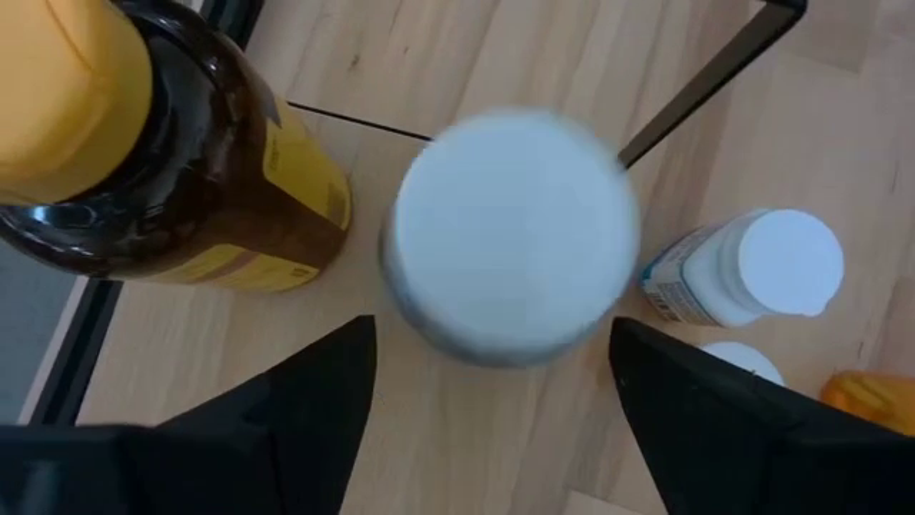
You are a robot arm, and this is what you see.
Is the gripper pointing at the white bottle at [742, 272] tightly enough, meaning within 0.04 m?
no
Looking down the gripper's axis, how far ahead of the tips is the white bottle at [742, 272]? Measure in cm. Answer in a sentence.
Measured along the approach axis, the fingertips are short of the white bottle at [742, 272] by 6.1 cm.
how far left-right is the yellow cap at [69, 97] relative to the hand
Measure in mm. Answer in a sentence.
To be in line with the yellow cap at [69, 97], the fingertips should slide 76 mm left.
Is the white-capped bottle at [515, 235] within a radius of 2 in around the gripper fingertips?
yes
